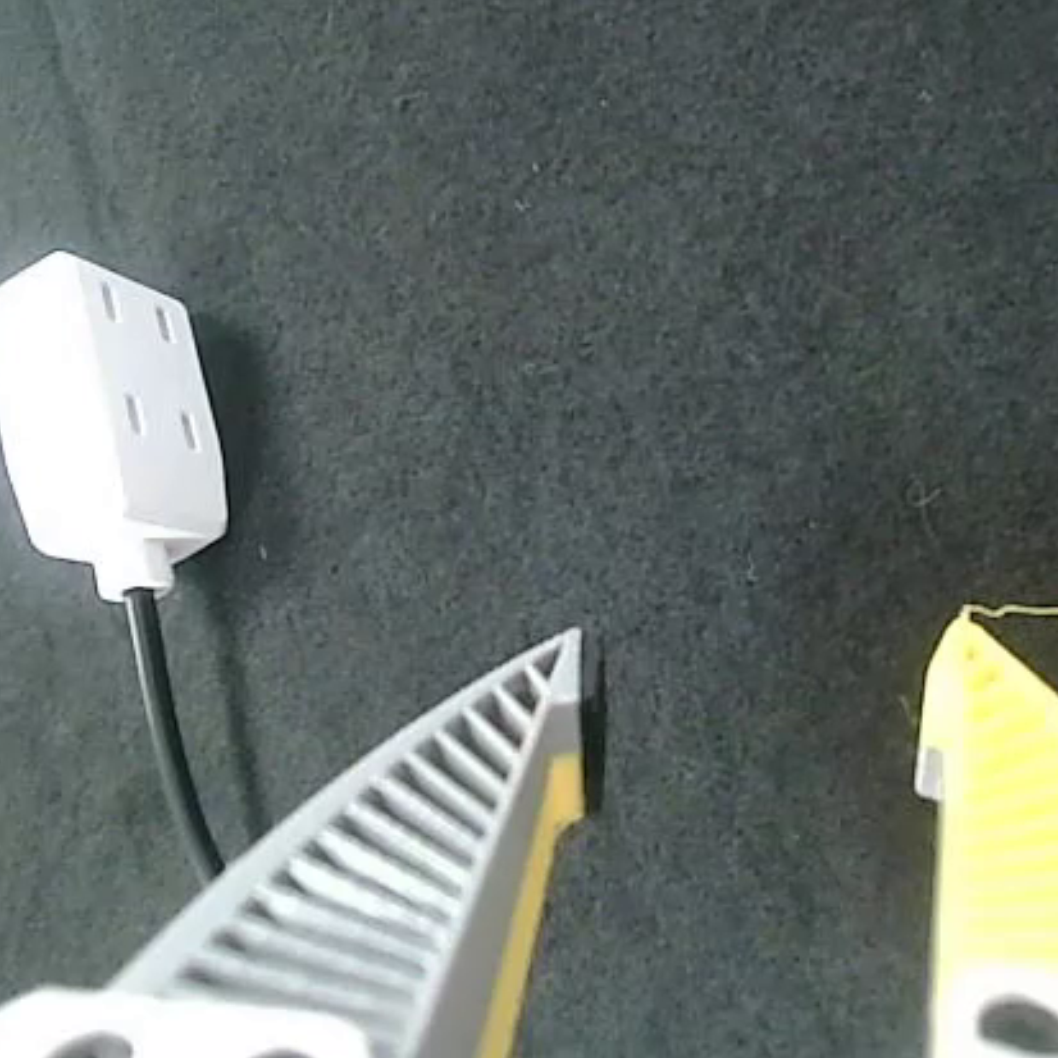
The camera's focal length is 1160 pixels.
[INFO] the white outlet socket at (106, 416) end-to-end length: 5.7 cm
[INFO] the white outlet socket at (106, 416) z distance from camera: 18.9 cm
